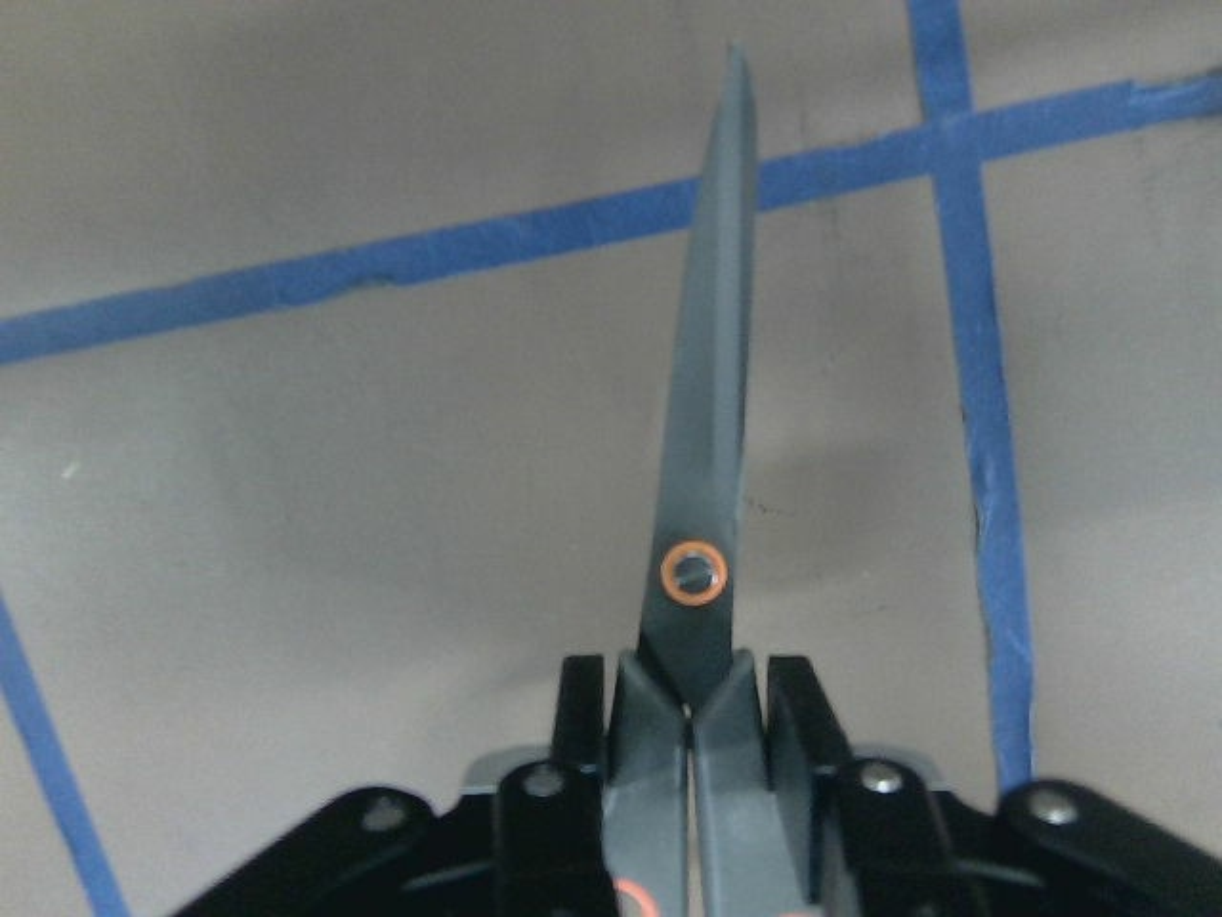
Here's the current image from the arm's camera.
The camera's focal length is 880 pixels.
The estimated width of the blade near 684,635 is 0.012 m.
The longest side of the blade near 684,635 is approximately 0.101 m.
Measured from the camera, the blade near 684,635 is 0.146 m away.
